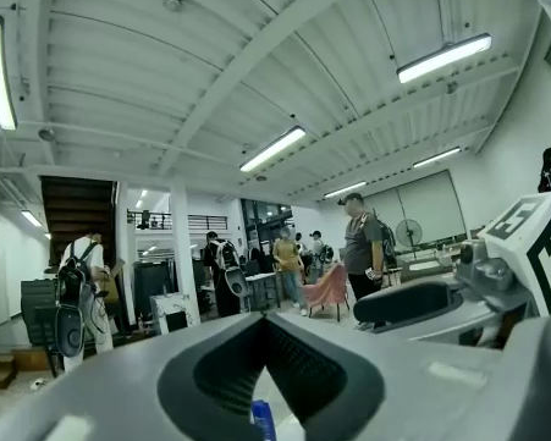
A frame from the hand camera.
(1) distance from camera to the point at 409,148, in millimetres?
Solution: 3402 millimetres.
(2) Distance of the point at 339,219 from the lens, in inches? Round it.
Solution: 177 inches.
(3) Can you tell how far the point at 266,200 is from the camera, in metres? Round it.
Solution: 4.33 metres.
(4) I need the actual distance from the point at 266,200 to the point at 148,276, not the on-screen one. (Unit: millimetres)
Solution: 2926 millimetres.
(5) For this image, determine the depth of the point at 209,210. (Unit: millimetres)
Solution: 5130 millimetres.
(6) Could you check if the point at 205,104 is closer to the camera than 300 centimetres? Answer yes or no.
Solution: Yes.
